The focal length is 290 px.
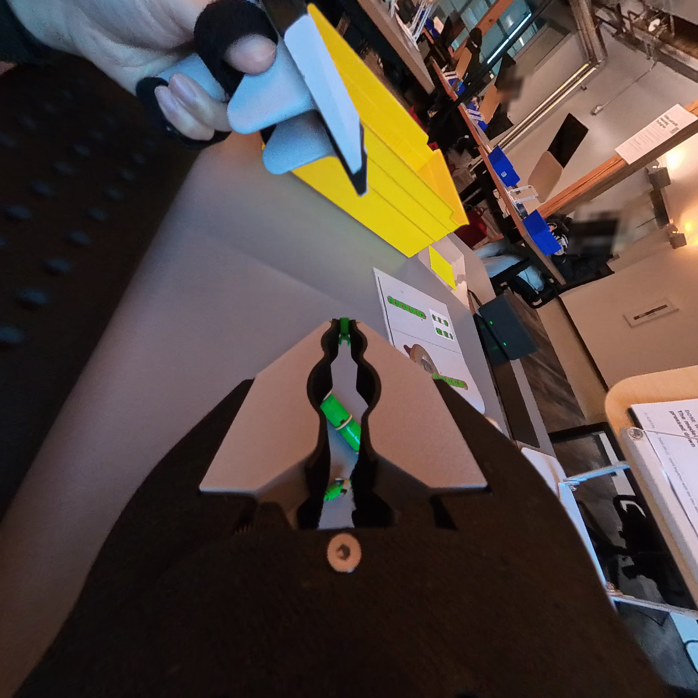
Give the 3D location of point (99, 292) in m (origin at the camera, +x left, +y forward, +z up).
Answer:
(0.133, 0.156, 0.030)

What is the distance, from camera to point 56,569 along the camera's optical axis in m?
0.119

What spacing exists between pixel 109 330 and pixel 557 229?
3078mm

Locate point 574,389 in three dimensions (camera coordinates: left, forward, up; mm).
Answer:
(-3211, 4168, -582)

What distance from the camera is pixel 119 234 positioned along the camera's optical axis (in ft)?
0.572

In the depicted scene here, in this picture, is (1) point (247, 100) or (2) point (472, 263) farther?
(2) point (472, 263)

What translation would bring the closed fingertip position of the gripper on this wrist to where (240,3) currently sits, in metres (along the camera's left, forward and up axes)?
(0.049, -0.018, 0.146)

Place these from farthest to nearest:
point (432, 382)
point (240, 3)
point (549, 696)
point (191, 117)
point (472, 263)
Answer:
point (472, 263) → point (191, 117) → point (240, 3) → point (432, 382) → point (549, 696)

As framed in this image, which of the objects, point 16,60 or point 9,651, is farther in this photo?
point 16,60

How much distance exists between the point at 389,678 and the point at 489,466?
0.044m

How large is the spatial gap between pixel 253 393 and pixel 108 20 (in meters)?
0.215

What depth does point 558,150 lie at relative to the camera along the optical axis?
199.6cm

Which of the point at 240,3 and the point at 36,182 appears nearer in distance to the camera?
the point at 240,3

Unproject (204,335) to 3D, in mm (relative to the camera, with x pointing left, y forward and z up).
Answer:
(100, 202, 9)

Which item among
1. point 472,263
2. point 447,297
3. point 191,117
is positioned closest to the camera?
point 191,117

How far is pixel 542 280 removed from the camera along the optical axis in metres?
2.574

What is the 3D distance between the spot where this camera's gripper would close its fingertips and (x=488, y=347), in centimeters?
48.0

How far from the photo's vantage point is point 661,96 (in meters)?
4.419

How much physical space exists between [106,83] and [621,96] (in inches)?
303.23

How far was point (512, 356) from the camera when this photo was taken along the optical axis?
594mm

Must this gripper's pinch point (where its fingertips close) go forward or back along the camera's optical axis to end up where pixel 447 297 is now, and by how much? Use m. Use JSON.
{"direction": "forward", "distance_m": 0.377}

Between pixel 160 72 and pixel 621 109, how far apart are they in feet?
24.709

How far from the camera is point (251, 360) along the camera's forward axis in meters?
0.217

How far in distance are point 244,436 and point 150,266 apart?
0.589ft

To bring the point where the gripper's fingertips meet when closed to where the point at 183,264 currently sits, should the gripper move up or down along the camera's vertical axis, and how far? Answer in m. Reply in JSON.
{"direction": "up", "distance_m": 0.049}

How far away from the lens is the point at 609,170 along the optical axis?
270.4 centimetres

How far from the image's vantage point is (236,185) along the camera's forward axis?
28.9 cm
